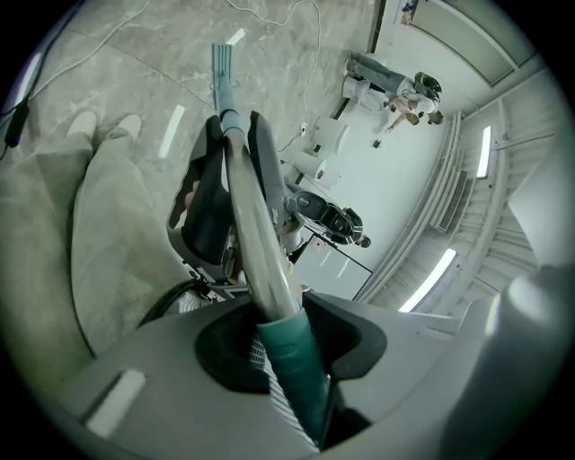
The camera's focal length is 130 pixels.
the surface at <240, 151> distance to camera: 94mm
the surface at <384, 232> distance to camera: 2590mm
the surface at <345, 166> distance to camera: 2523mm
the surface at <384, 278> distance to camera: 2430mm
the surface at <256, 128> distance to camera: 90mm
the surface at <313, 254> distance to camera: 1555mm
